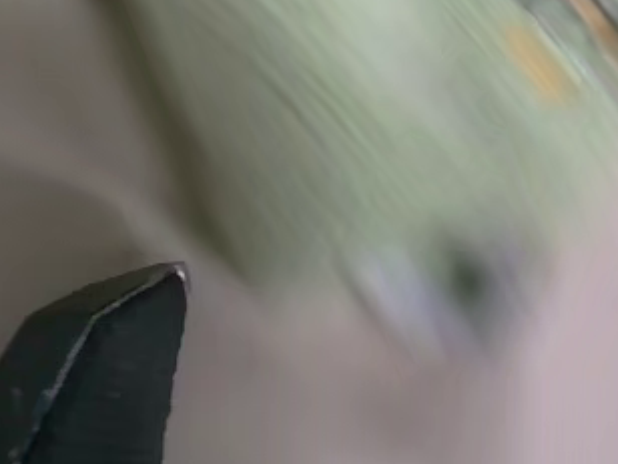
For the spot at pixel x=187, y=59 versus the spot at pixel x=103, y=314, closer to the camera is the spot at pixel x=103, y=314.
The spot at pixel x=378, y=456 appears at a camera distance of 4.4 inches.
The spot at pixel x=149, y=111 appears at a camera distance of 4.4 inches.
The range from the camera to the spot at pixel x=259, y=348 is 4.2 inches.
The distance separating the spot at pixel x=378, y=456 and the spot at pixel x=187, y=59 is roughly 2.5 inches.
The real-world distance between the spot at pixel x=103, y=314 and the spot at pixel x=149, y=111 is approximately 1.7 inches.
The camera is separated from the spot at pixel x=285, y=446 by 4.1 inches.
